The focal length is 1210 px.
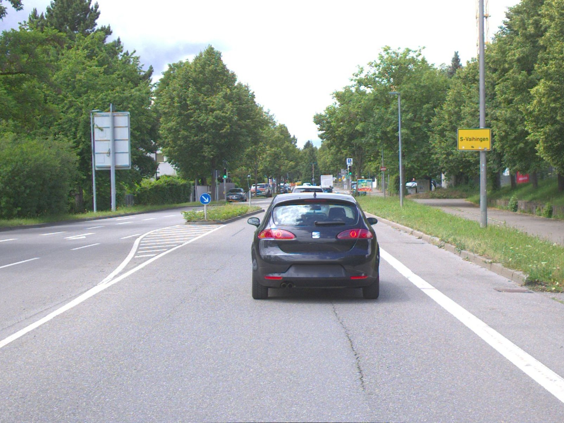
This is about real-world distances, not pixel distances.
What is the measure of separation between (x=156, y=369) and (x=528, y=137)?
4516 centimetres

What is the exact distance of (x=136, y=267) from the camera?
22357 mm

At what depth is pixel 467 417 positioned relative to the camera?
8183 mm

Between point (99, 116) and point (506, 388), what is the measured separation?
225 feet

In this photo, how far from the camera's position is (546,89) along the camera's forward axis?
4360 centimetres

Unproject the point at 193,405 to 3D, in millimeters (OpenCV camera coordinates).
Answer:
(-623, 1360, 8528)

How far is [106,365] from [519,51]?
153ft

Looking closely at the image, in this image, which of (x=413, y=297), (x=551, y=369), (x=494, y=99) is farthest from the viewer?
(x=494, y=99)

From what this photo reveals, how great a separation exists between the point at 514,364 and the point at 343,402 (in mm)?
2473

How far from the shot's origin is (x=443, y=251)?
27562 mm

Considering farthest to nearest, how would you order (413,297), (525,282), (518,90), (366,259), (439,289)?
1. (518,90)
2. (525,282)
3. (439,289)
4. (413,297)
5. (366,259)

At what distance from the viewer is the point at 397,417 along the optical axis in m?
8.22

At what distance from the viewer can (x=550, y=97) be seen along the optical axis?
43.4 metres

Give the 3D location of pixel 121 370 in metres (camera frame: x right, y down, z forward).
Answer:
(-1.36, 1.34, 10.29)

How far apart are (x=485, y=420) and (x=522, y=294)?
31.5 ft

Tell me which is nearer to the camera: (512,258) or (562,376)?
(562,376)

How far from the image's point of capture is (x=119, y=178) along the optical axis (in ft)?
260

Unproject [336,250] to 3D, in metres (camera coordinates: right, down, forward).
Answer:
(0.69, 0.49, 15.28)

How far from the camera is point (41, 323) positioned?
539 inches

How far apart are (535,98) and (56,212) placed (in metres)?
22.2

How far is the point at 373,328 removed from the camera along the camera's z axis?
13.2m

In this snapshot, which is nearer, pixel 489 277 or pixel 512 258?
pixel 489 277

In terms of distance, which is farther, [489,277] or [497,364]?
[489,277]
